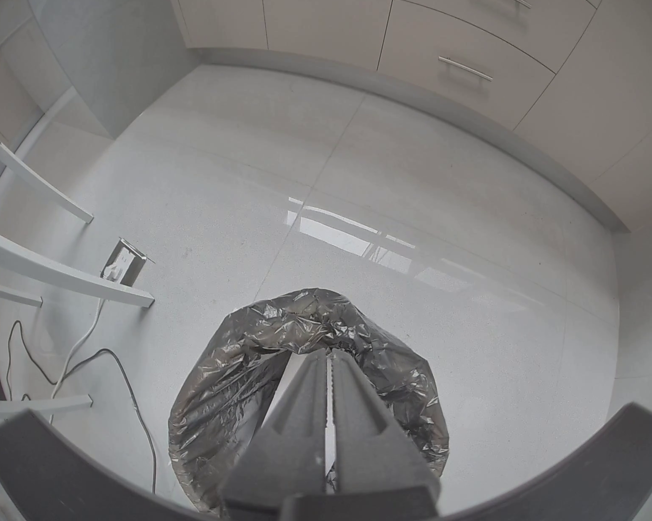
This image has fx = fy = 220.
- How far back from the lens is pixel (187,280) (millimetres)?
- About 413mm.
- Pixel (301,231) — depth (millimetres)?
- It's about 458mm away.
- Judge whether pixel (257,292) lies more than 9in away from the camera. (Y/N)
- Y
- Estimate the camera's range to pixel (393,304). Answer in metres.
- Pixel (393,304) sits about 0.424m away.
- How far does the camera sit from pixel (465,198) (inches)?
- It's 20.0in away.
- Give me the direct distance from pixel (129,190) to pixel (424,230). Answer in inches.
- Roughly 31.2in.
